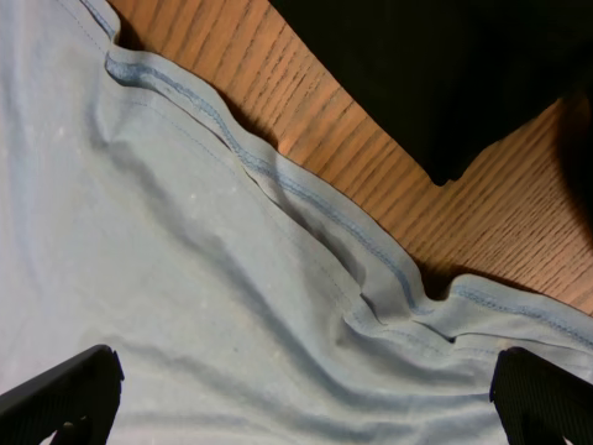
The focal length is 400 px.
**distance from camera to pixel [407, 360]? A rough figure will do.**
about 0.23 metres

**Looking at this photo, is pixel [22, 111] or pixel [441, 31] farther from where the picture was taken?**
pixel [22, 111]

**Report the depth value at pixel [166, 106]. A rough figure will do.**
about 0.21 metres

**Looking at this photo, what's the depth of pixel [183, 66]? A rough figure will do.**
about 0.21 metres

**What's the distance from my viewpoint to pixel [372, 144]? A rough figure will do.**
about 0.20 metres

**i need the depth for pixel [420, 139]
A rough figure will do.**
about 0.19 metres

